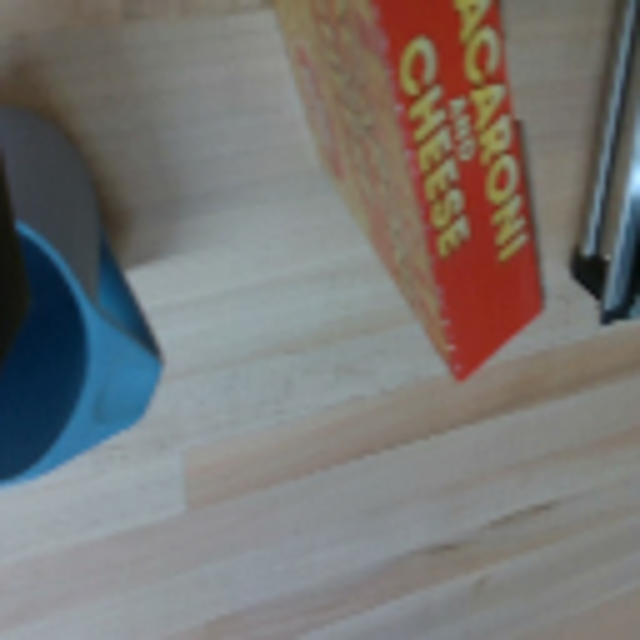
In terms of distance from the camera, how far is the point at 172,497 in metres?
0.400

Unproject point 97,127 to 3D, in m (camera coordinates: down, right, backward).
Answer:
(-0.073, -0.114, -0.319)

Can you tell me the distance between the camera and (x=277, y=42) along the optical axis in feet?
1.085

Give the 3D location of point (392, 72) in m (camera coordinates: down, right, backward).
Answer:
(-0.050, 0.019, -0.168)

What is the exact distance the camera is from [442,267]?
7.59 inches

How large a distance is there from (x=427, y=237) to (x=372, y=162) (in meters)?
0.044

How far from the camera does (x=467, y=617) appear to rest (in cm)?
52.4

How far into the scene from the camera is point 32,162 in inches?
10.46

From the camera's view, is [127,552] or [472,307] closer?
[472,307]

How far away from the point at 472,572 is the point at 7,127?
0.412 metres

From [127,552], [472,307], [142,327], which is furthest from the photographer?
[127,552]

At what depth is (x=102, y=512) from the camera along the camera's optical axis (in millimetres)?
388

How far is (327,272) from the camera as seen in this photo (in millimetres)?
382

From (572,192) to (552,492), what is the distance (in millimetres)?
194

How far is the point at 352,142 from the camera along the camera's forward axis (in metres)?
0.244

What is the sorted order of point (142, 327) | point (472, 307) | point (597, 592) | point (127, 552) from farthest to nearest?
point (597, 592), point (127, 552), point (142, 327), point (472, 307)

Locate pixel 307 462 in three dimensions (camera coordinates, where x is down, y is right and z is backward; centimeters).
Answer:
(7.4, -0.9, -42.4)

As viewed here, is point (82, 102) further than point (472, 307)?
Yes

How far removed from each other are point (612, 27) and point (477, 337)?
0.262 meters

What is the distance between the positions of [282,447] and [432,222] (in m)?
0.250

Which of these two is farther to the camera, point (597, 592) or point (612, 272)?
point (597, 592)

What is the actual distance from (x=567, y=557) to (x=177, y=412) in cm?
35.9

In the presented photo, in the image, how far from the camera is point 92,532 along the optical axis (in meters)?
0.391
